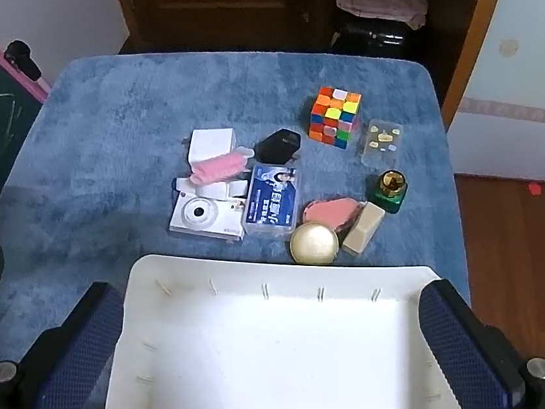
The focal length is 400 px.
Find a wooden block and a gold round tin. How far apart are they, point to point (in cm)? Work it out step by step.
Wooden block: pixel (364, 227), depth ~ 42.6 cm
Gold round tin: pixel (313, 244), depth ~ 43.2 cm
Difference across the image ~ 5.8 cm
Depth difference = 43.2 - 42.6 = 0.6 cm
Straight-line distance = sqrt(difference across the image**2 + depth difference**2) = sqrt(5.8**2 + 0.6**2) = 5.8 cm
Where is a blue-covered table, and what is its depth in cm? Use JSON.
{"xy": [97, 132], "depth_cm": 57.6}
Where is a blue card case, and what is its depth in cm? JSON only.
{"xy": [271, 201], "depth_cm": 45.8}
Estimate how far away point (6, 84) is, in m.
0.68
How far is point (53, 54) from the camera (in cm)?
117.1
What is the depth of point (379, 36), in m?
1.11
